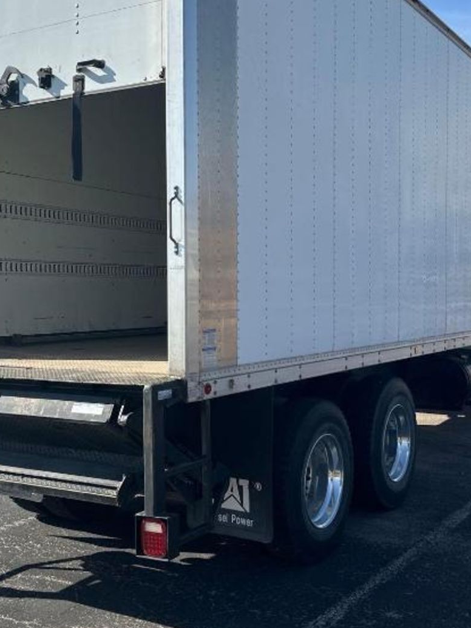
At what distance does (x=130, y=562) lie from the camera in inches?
228

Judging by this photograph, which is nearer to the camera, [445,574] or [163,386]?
[163,386]

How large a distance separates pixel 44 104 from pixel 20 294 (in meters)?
2.10

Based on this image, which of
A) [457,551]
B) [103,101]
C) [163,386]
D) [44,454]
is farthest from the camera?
[103,101]

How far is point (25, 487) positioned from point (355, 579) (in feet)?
6.91

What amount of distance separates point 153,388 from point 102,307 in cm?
404

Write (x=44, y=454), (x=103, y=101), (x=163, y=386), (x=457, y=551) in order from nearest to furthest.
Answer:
(x=163, y=386)
(x=44, y=454)
(x=457, y=551)
(x=103, y=101)

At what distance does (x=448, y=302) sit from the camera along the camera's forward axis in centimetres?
797

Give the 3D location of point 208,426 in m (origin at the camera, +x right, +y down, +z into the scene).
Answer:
(-0.14, 0.60, 4.66)

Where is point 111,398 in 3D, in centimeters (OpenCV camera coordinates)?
(-62, 42, 436)

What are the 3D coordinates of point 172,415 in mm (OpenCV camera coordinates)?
(-326, 525, 4532)

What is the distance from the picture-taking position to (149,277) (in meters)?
8.73

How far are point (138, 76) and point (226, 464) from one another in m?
2.20

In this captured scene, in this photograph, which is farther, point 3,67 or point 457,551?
point 457,551

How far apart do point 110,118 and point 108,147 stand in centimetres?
29

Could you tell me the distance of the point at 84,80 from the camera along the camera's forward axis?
4656mm

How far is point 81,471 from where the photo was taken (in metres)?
4.61

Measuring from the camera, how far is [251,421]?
4985mm

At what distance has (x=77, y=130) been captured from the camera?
476 cm

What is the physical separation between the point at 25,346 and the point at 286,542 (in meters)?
2.59

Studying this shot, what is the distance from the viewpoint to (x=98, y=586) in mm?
5362

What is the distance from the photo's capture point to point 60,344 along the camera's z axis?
7.06 m

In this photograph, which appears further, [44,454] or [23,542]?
[23,542]
